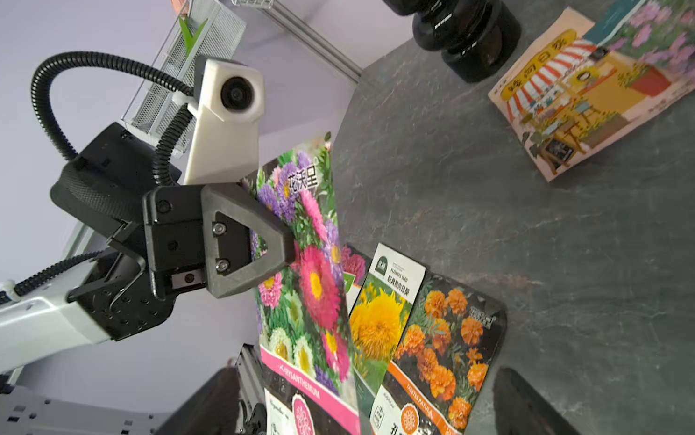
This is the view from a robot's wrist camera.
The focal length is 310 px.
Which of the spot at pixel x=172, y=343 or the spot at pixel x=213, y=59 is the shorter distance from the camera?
the spot at pixel x=213, y=59

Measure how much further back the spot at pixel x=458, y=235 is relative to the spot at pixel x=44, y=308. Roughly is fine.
approximately 80 millimeters

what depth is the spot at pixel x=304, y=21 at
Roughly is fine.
approximately 775 millimeters

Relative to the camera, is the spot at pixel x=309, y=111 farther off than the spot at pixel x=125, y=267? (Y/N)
Y

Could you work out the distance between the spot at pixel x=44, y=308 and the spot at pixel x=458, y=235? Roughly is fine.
approximately 382 millimeters

